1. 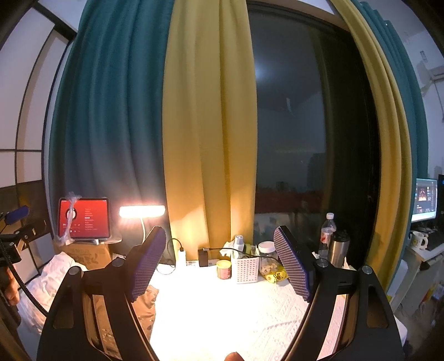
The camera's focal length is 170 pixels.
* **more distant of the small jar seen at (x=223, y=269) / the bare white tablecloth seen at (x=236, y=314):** The small jar.
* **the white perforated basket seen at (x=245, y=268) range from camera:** 54 cm.
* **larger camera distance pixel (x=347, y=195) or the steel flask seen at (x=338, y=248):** Pixel (x=347, y=195).
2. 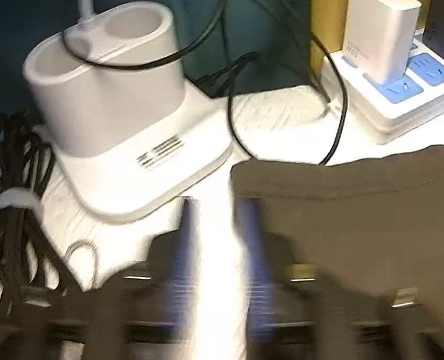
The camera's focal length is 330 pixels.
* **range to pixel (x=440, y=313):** 12 cm.
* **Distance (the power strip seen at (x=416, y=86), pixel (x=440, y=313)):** 14 cm.
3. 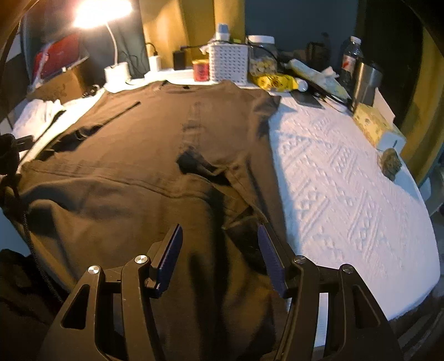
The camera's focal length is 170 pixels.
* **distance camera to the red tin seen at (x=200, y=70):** 39 cm.
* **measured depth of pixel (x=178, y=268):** 12 cm.
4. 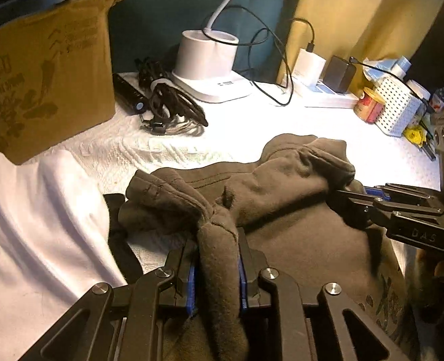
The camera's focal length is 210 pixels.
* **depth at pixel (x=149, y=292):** 7 cm.
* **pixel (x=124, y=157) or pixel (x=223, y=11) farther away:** Pixel (x=223, y=11).
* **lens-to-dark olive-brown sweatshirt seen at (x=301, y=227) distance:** 14 cm.
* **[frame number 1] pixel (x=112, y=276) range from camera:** 6 cm.
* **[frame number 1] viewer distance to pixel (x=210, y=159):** 59 cm.
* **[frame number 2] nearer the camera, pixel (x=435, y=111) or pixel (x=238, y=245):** Pixel (x=238, y=245).
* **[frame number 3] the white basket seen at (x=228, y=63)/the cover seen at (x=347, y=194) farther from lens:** The white basket.
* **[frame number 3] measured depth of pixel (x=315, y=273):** 6 cm.
